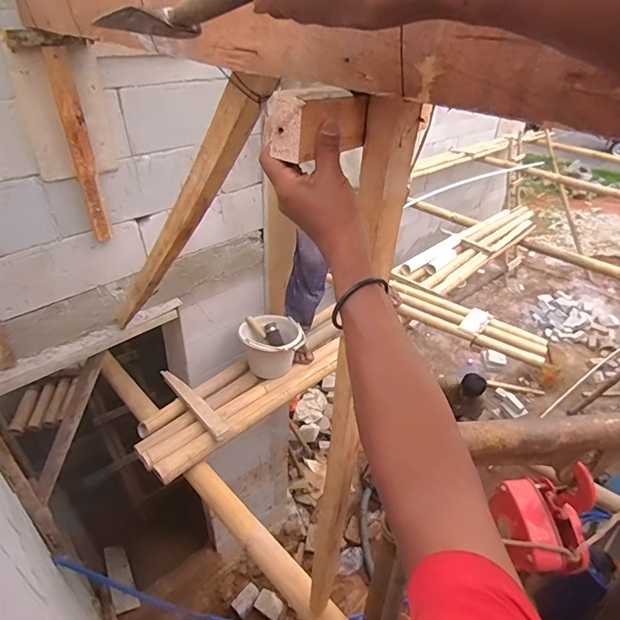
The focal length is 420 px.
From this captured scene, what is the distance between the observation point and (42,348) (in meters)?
1.39

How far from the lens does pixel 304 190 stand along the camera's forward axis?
0.38 meters

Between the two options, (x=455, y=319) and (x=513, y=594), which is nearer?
(x=513, y=594)

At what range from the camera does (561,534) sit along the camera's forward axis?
872 mm

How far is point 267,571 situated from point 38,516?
946mm

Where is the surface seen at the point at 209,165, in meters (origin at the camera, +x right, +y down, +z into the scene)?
(-0.171, -0.247, 0.720)

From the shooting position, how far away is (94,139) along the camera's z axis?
125.0 cm

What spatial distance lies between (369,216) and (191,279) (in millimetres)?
1348

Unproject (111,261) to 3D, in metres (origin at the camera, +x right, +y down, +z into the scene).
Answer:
(-0.692, -0.170, 1.473)

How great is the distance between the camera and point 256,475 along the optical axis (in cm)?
275.7

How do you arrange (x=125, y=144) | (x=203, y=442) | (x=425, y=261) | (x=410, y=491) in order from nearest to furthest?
1. (x=410, y=491)
2. (x=125, y=144)
3. (x=203, y=442)
4. (x=425, y=261)

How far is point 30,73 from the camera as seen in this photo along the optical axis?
3.515 feet

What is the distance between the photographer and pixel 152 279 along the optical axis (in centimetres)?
114.9

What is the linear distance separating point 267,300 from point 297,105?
171.0 cm

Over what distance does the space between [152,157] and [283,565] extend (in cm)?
138.0

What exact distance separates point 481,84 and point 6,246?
135.9cm

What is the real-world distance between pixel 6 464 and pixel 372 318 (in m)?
1.57

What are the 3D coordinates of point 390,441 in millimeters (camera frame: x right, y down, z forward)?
(61, 98, 315)

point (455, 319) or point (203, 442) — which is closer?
point (203, 442)

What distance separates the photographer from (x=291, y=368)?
1959mm

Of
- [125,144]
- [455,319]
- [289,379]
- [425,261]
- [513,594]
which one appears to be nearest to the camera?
[513,594]

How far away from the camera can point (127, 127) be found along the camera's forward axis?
133.5 centimetres

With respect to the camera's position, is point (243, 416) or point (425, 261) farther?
point (425, 261)
